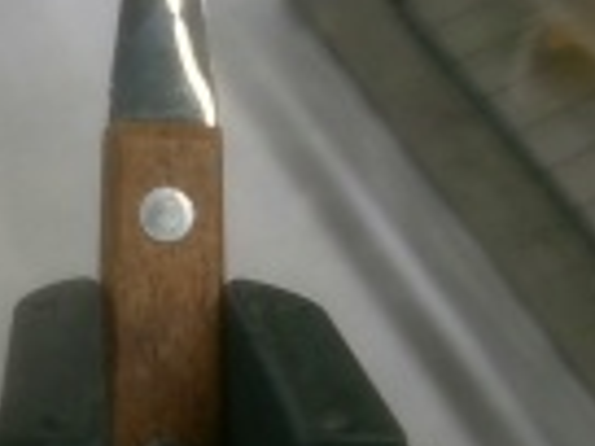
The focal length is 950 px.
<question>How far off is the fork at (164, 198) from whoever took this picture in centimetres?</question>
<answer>9.6</answer>
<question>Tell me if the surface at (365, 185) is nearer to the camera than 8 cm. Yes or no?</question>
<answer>No.</answer>
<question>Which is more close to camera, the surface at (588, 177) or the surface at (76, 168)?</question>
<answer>surface at (588, 177)</answer>
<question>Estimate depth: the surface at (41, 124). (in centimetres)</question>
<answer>20.1</answer>
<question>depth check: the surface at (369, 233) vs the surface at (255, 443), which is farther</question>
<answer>surface at (369, 233)</answer>
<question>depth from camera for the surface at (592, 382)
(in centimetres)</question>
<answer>18.6</answer>
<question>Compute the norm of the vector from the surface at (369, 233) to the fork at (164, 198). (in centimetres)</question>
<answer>10.7</answer>
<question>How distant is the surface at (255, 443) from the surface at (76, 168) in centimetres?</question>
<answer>12.4</answer>
